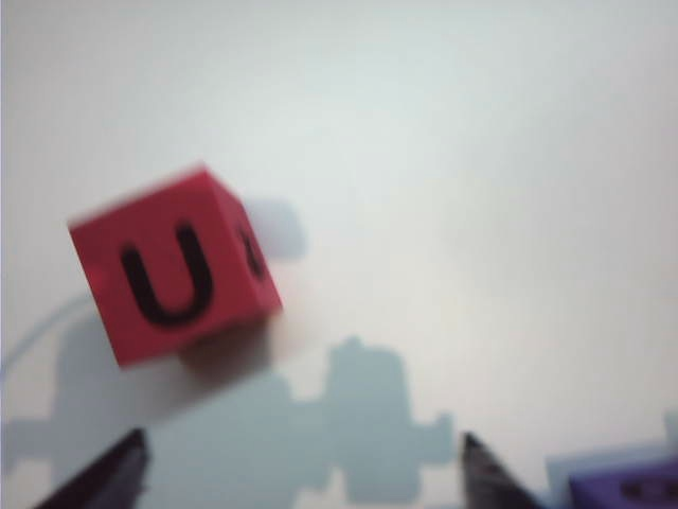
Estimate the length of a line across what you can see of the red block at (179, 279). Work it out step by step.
True size: about 5.0 cm
Opposite edges: (147, 193), (201, 336)
Apparent size = sqrt((201 - 147)^2 + (336 - 193)^2) = 153 px
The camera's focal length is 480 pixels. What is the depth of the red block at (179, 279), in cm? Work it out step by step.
Distance = focal length * true size / apparent size = 480 * 5.0 / 153 = 15.7 cm
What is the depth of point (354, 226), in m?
0.207
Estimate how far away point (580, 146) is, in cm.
20.5
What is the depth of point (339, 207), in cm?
20.7
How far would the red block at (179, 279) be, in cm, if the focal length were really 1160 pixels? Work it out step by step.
Distance = focal length * true size / apparent size = 1160 * 5.0 / 153 = 37.9 cm
